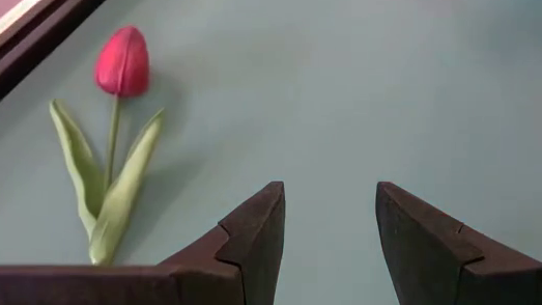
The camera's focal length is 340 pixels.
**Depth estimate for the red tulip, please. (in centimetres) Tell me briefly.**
21.1 centimeters from the camera.

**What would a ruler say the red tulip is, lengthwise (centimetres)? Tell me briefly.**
4.4 centimeters or so.

